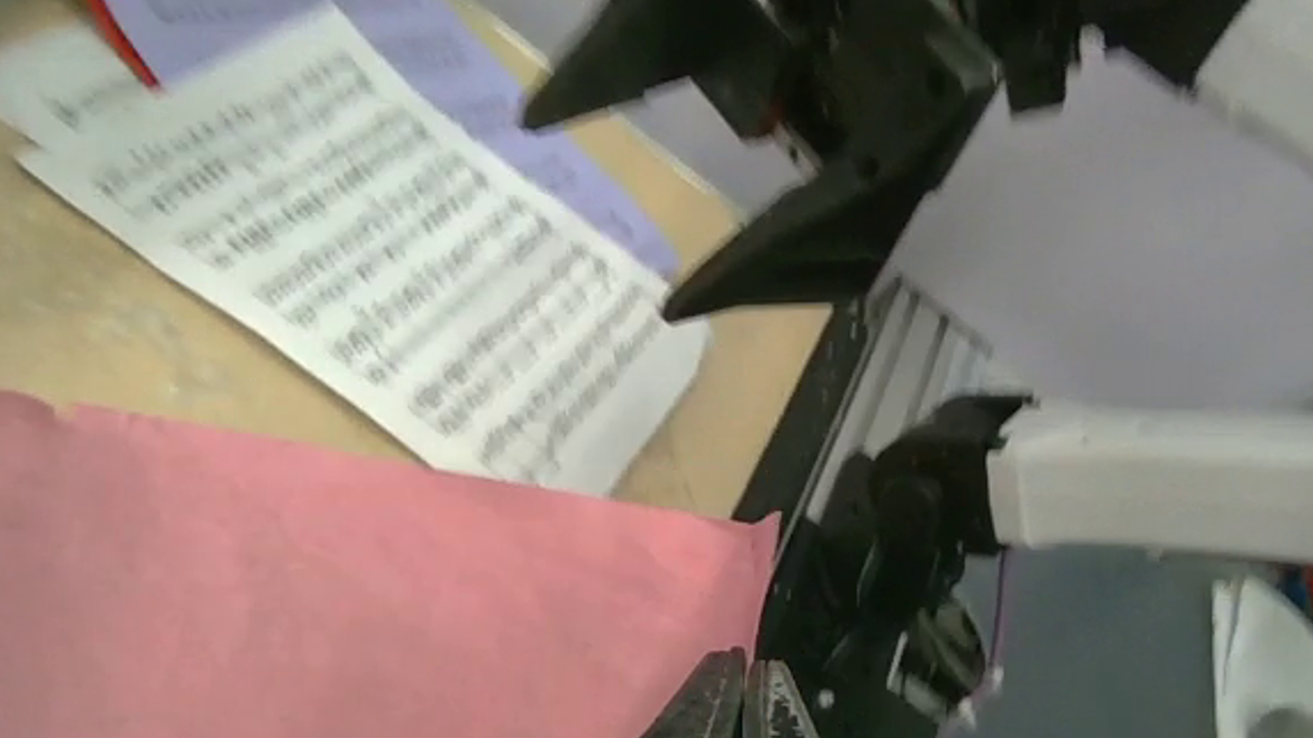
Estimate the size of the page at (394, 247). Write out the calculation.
Actual size ~ 29.6 cm
Opposite edges: (177, 87), (650, 435)
Size in the image = sqrt((650 - 177)**2 + (435 - 87)**2) = 587 px
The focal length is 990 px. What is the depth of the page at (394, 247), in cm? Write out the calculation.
Distance from the camera = focal length * actual size / size in the image = 990 * 29.6 / 587 = 49.9 cm
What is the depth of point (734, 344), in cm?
64.2
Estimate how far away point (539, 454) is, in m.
0.51
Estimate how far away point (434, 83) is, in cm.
60.1
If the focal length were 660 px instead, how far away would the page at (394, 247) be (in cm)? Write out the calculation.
Distance from the camera = focal length * actual size / size in the image = 660 * 29.6 / 587 = 33.3 cm
